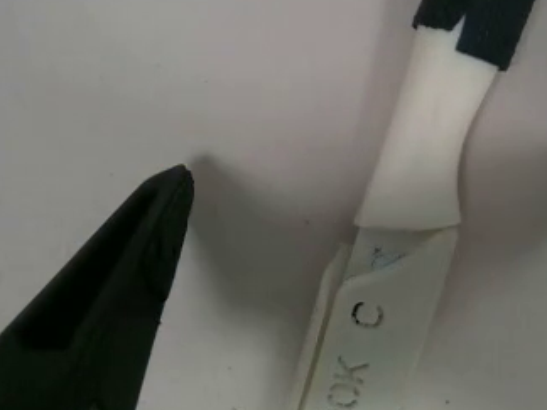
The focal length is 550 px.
What's the distance to point (262, 346) from the camera position?
[A] 28 mm [B] 48 mm [C] 137 mm [D] 81 mm
Answer: C
Compute the depth of the knife @ (431, 130) in camera coordinates.
[A] 66 mm [B] 213 mm [C] 118 mm [D] 384 mm
Answer: C
Depth of point (100, 404) from the viewer?
[A] 81 mm [B] 171 mm
Answer: A
Please estimate how far the knife @ (431, 130) lies from point (227, 258).
[A] 56 mm [B] 30 mm
Answer: A
Determine whether point (41, 46) is positioned at a distance of less than 50 mm from the camera.
[A] No [B] Yes
Answer: A
What is the distance between the camera and point (113, 176)?
[A] 1109 mm [B] 272 mm [C] 549 mm [D] 135 mm
Answer: D
I want to know how far point (454, 221) is from the camera.
[A] 236 mm [B] 123 mm
Answer: B
